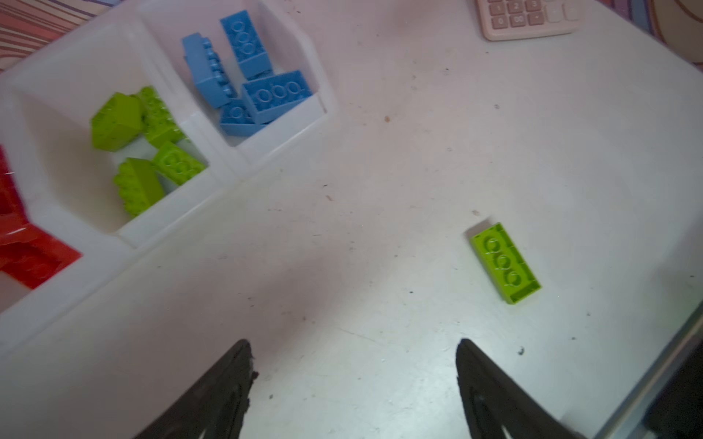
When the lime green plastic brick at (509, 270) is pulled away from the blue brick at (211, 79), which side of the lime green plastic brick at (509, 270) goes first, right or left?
right

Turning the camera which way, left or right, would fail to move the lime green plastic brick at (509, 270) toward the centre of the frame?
left

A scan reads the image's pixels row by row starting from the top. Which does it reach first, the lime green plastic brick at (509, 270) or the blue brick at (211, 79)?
the blue brick

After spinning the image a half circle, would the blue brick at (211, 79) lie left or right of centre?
right

